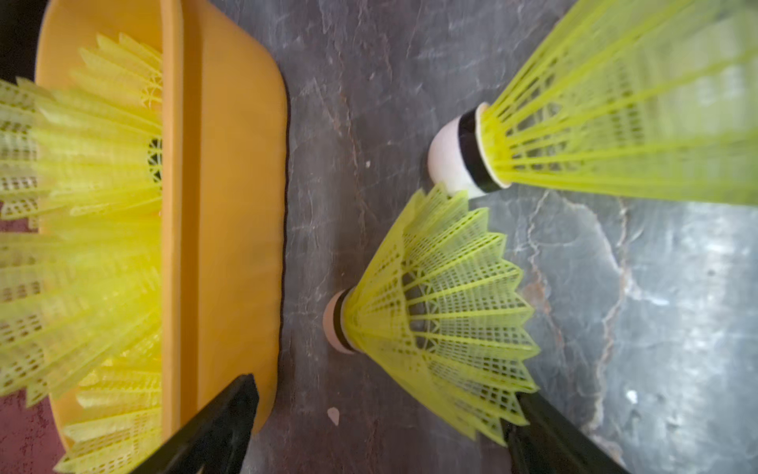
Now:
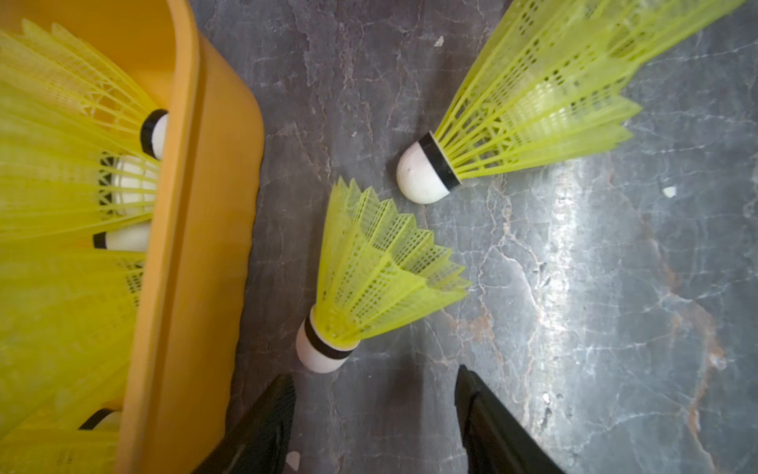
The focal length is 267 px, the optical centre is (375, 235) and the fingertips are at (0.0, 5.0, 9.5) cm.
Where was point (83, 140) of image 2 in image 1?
[132, 127]
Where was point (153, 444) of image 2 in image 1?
[196, 387]
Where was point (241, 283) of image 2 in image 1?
[275, 248]
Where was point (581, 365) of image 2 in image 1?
[699, 358]
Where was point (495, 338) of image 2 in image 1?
[552, 311]
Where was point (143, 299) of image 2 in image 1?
[163, 258]
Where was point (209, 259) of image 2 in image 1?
[231, 223]
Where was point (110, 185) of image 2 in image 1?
[157, 164]
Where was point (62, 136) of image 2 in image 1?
[116, 126]
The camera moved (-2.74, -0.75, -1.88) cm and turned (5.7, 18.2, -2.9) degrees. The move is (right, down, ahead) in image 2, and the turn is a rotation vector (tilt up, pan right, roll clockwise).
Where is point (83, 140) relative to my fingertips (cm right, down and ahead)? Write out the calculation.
In image 1: (132, 127)
Lens distortion: small
Corrected for the turn = (132, 127) rotated by (-5.7, -18.2, 2.9) degrees = (-65, 94)
Shift in x = -65 - 83 = -148 px
Pixels from centre = -65 - 375 = -440 px
Depth = (focal length * move right - pixels from centre * move ahead) / shift = (267 * (-2.74) - (-440) * (-1.88)) / (-148) = (-731.58 - 827.2) / (-148) = -1558.78 / (-148) = 10.5 cm
Right of the camera ≈ -11.6 cm
Down from the camera ≈ -3.5 cm
Offset = (right, down, depth) - fingertips = (-11.6, -3.5, 10.5) - (0.0, 5.0, 9.5) = (-11.6, -8.5, 1.0) cm
Is that point where the fingertips would close? no
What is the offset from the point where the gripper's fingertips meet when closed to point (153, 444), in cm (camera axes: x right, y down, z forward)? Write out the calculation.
In image 1: (196, 387)
Lens distortion: small
Corrected for the turn = (196, 387) rotated by (-5.7, -18.2, 2.9) degrees = (-7, 476)
Shift in x = -7 - 153 = -160 px
Pixels from centre = -7 - 375 = -382 px
Depth = (focal length * move right - pixels from centre * move ahead) / shift = (267 * (-2.74) - (-382) * (-1.88)) / (-160) = (-731.58 - 718.16) / (-160) = -1449.74 / (-160) = 9.1 cm
Right of the camera ≈ -7.6 cm
Down from the camera ≈ 6.7 cm
Offset = (right, down, depth) - fingertips = (-7.6, 6.7, 9.1) - (0.0, 5.0, 9.5) = (-7.6, 1.7, -0.4) cm
Is that point where the fingertips would close? no
